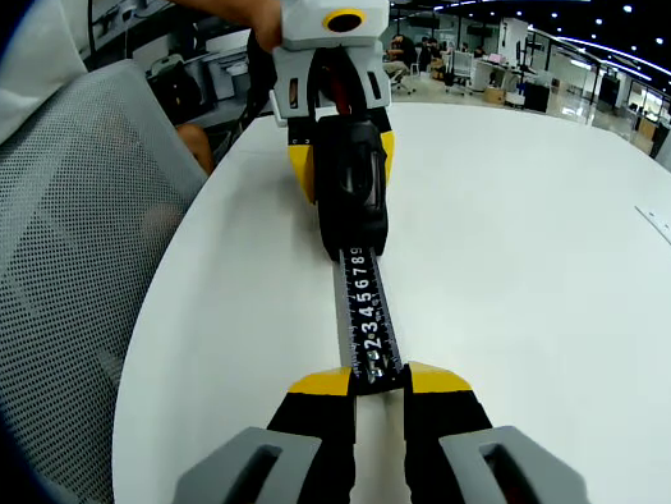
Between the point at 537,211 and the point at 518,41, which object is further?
the point at 518,41

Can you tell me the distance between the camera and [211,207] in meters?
0.260

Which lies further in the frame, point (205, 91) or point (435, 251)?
point (205, 91)

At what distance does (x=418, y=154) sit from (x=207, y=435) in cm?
34.2

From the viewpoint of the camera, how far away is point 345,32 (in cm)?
14.6

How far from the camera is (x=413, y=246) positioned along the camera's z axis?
19.2 cm

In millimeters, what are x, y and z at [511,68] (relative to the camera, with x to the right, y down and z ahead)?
(2926, -3181, 3135)

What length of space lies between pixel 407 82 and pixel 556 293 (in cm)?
472.0

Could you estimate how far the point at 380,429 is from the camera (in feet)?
0.348

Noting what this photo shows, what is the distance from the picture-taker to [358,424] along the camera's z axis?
0.110 metres

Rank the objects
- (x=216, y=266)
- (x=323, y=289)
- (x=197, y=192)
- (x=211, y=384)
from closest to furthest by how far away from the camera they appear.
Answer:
(x=211, y=384)
(x=323, y=289)
(x=216, y=266)
(x=197, y=192)

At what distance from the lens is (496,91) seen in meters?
3.259

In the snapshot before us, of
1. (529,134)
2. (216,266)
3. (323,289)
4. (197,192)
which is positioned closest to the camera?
(323,289)

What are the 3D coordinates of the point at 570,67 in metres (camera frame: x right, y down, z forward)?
(4.439, -3.629, 2.803)

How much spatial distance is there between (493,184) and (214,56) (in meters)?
1.281

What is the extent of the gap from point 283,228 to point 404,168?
0.151 meters

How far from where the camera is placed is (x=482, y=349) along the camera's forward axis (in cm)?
12.7

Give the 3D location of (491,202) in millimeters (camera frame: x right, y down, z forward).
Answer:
(147, -46, 224)

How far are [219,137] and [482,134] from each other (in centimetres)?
135.6

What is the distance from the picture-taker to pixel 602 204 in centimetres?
20.9

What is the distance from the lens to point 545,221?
0.645ft

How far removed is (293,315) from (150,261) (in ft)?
0.560

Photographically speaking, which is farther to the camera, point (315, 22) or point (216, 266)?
point (216, 266)
